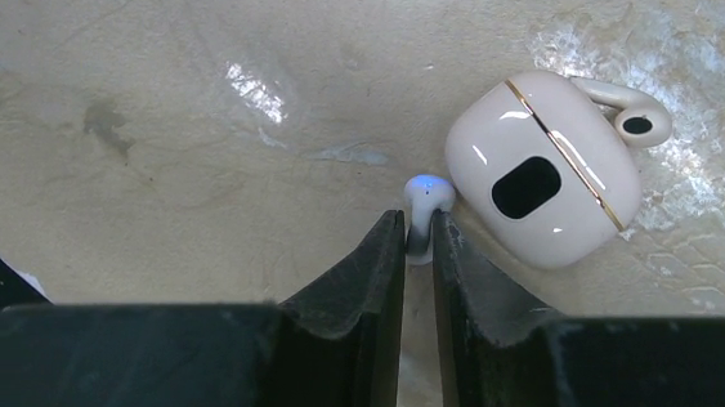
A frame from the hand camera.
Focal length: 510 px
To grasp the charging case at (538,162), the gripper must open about 6 cm.
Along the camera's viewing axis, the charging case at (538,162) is 13 cm out.
